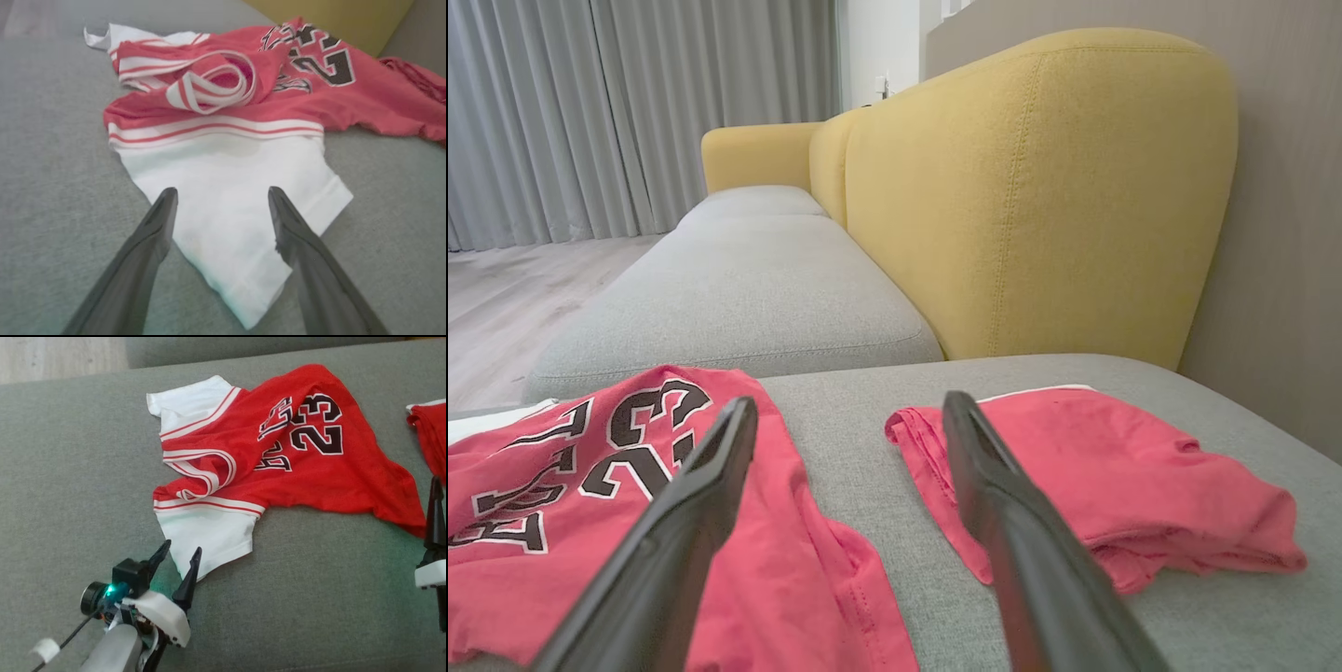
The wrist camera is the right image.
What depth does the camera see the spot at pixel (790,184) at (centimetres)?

~266.5 cm

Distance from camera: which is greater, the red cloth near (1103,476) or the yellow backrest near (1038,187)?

the yellow backrest

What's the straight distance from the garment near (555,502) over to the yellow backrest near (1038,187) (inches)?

~20.5 in

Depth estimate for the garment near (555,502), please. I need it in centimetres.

~23.0 cm

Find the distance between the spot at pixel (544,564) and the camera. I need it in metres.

~0.194 m

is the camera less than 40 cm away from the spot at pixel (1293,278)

no

